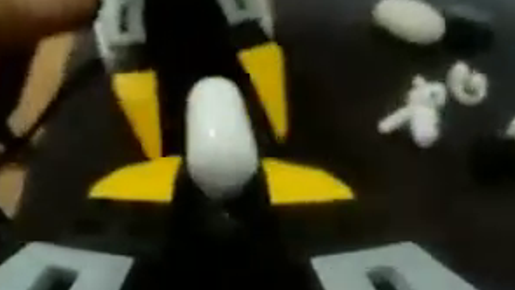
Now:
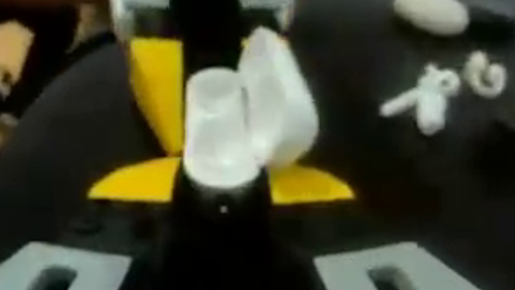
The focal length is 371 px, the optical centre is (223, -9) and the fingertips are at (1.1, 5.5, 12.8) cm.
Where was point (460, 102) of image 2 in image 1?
[447, 112]
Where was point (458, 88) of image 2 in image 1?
[444, 99]
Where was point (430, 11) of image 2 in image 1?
[409, 21]
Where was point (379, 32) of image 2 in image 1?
[358, 41]
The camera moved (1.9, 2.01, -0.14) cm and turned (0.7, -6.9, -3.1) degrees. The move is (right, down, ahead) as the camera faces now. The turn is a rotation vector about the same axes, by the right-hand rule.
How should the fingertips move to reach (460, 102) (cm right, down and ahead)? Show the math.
In image 1: (447, 112)
Lens distortion: large, but it has little effect on this depth
Without the rotation = (447, 112) rotated by (-0.7, 6.9, 3.1) degrees = (506, 142)
Parallax in x = 506 - 460 = 46 px
Pixels from centre = 506 - 223 = 283 px
Depth = (focal length × move right - pixels from centre × move ahead) / parallax = (371 × 1.9 - 283 × (-0.14)) / 46 = (704.9 - (-39.62)) / 46 = 744.52 / 46 = 16.2 cm
Right of the camera ≈ 12.7 cm
Down from the camera ≈ 5.9 cm
From the fingertips = (right, down, depth) - fingertips = (12.7, 5.9, 16.2) - (1.1, 5.5, 12.8) = (11.6, 0.4, 3.4) cm
Between the fingers? no
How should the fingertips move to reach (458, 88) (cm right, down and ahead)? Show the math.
In image 1: (444, 99)
Lens distortion: large, but it has little effect on this depth
Without the rotation = (444, 99) rotated by (-0.7, 6.9, 3.1) degrees = (503, 127)
Parallax in x = 503 - 458 = 45 px
Pixels from centre = 503 - 223 = 280 px
Depth = (focal length × move right - pixels from centre × move ahead) / parallax = (371 × 1.9 - 280 × (-0.14)) / 45 = (704.9 - (-39.2)) / 45 = 744.1 / 45 = 16.5 cm
Right of the camera ≈ 12.6 cm
Down from the camera ≈ 5.2 cm
From the fingertips = (right, down, depth) - fingertips = (12.6, 5.2, 16.5) - (1.1, 5.5, 12.8) = (11.5, -0.3, 3.7) cm
Between the fingers? no
